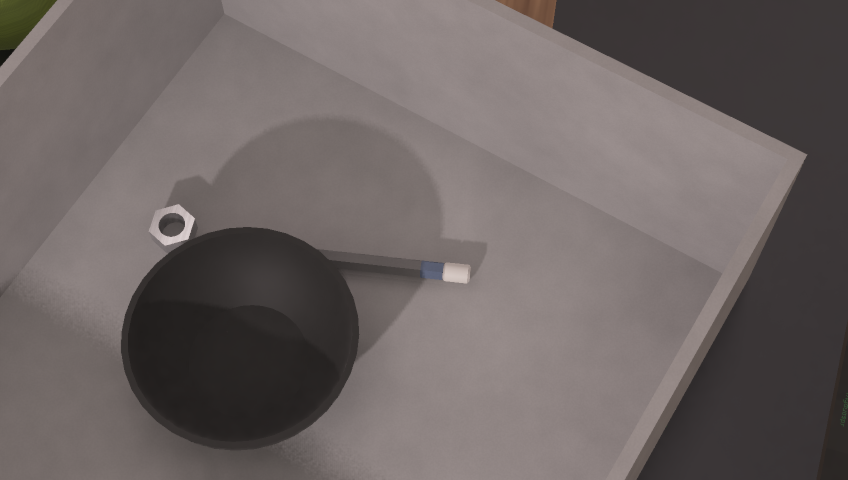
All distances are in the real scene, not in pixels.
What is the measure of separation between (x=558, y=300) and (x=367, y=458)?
0.379 feet

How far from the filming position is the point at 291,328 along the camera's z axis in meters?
0.675

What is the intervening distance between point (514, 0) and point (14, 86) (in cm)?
27.0

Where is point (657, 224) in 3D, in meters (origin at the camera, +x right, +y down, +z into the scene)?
(0.109, -0.007, 0.685)

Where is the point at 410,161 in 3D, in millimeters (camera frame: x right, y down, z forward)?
(-7, -38, 716)

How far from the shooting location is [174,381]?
0.659 meters

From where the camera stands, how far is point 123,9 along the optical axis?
0.659 m

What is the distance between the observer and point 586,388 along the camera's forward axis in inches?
26.20

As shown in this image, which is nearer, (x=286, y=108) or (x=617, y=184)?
(x=617, y=184)

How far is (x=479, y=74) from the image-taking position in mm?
662

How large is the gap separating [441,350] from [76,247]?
180 millimetres

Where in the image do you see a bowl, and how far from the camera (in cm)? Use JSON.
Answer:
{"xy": [240, 338], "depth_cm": 67.3}

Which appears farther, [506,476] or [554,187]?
[554,187]

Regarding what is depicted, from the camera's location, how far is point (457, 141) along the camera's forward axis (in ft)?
2.365

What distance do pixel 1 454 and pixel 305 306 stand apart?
5.89 inches

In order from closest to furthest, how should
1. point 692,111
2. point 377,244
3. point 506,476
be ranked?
point 692,111 < point 506,476 < point 377,244

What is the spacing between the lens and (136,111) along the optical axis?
0.719 metres

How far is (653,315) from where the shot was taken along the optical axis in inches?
26.80
